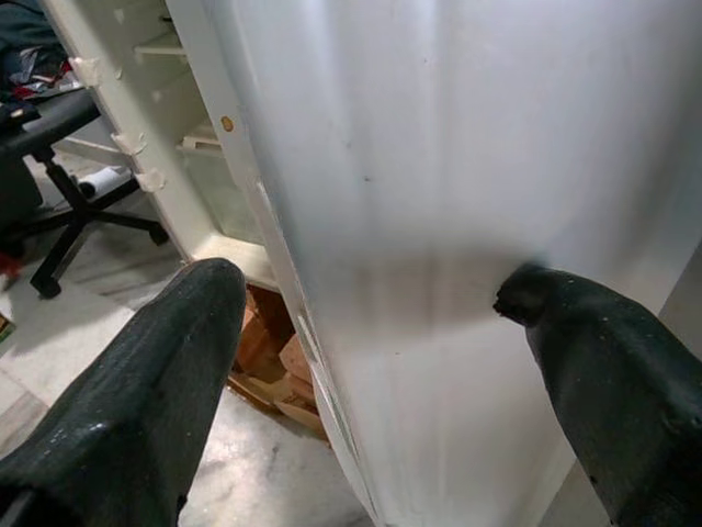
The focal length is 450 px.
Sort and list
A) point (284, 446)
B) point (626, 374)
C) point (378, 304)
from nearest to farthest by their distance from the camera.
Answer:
1. point (626, 374)
2. point (378, 304)
3. point (284, 446)

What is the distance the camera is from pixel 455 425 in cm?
15.5

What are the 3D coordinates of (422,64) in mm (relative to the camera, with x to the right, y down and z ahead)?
(12, -31, 69)

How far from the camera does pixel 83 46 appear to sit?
0.62m

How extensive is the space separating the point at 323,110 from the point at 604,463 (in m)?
0.07

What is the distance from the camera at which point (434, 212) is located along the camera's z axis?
0.09 metres

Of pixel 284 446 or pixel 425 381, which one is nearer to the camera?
pixel 425 381

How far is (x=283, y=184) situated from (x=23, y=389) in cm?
128.6

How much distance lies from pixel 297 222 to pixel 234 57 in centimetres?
3.0

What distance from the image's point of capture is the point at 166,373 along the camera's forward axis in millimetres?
63

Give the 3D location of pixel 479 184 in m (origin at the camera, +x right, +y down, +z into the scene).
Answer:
(0.025, -0.015, 0.084)

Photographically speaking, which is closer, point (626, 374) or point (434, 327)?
point (626, 374)

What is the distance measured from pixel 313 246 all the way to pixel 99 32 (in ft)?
2.34

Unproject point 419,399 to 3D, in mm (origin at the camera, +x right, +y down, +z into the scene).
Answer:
(22, 42, 136)

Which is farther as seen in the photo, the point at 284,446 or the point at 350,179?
the point at 284,446

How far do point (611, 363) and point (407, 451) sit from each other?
11.5cm

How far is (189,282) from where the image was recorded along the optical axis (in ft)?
0.28

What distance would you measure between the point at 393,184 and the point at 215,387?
51 millimetres

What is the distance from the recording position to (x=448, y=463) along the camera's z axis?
180 mm

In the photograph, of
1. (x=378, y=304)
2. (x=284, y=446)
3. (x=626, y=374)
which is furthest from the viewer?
(x=284, y=446)

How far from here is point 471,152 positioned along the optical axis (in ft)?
0.26

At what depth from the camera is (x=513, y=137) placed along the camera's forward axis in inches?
3.09

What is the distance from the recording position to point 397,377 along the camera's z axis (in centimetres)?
12.5
